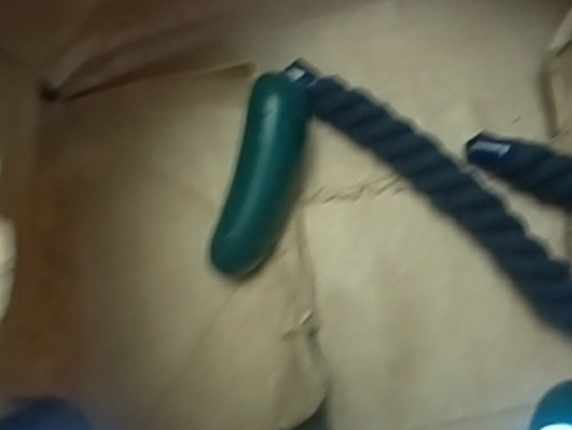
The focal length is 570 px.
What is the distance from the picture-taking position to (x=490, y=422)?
195 mm

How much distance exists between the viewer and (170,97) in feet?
0.740

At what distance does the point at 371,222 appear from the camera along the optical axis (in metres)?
0.212

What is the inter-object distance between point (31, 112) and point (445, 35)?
15.8 cm

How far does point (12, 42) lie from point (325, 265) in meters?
0.129

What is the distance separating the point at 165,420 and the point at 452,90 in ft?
0.540

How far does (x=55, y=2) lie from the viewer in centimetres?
17.9

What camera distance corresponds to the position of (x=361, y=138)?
21.0 cm

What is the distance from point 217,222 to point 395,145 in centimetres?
7.0

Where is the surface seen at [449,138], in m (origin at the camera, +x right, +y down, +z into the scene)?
(0.061, -0.029, 0.212)

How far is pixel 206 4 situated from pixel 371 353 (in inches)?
5.72

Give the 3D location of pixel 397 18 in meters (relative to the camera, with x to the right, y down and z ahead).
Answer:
(0.043, -0.077, 0.221)

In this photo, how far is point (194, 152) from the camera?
222 millimetres

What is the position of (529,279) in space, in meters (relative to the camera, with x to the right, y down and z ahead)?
(0.083, 0.022, 0.191)

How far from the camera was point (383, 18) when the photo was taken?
22.1 cm

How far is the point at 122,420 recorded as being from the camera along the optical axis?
0.211 metres

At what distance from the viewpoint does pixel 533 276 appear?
0.623 ft

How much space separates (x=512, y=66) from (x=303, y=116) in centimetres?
8.4
